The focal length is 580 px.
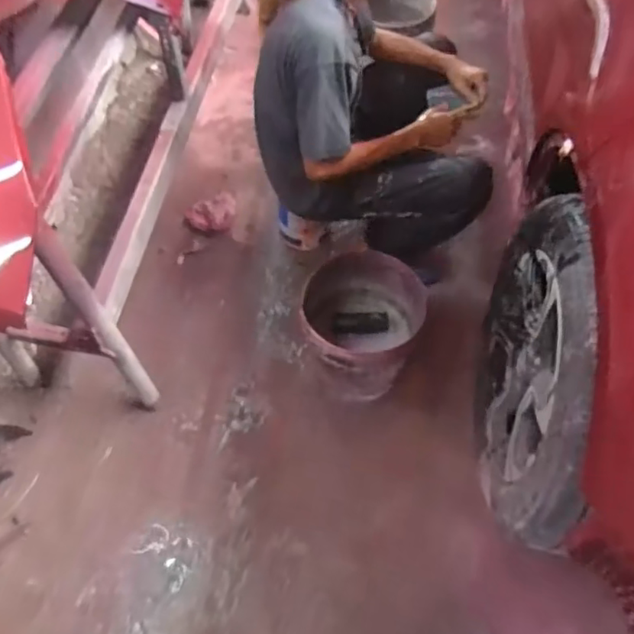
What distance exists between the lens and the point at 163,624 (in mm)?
1265

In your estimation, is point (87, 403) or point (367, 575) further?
point (87, 403)

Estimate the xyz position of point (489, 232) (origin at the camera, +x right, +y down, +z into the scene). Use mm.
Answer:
(504, -247, 1706)

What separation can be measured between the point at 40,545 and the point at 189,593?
1.208ft

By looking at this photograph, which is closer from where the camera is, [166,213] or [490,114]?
[166,213]

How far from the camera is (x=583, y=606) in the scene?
4.222 ft

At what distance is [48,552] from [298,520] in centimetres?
58.2

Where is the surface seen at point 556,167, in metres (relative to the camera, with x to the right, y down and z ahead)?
(0.531, -0.331, 1.292)

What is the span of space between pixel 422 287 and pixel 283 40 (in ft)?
2.112

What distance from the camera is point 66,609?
1.294 metres

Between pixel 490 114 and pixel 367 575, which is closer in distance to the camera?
pixel 367 575

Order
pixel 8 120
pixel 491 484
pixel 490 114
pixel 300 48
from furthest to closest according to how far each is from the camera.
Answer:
pixel 490 114 → pixel 491 484 → pixel 300 48 → pixel 8 120

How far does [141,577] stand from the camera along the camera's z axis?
1.314 metres

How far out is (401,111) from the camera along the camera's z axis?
1.591 metres

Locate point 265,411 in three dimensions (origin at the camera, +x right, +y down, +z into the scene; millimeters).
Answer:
(-136, 248, 1532)

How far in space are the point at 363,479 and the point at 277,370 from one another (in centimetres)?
36.1

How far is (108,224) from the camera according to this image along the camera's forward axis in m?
1.890

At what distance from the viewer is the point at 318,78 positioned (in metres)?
1.150

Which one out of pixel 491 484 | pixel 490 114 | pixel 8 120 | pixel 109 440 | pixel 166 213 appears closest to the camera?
pixel 8 120

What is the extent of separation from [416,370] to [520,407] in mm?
393

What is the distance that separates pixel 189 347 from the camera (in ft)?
5.527

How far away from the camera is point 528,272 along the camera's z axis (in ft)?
3.946

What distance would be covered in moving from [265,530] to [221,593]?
16.8 centimetres
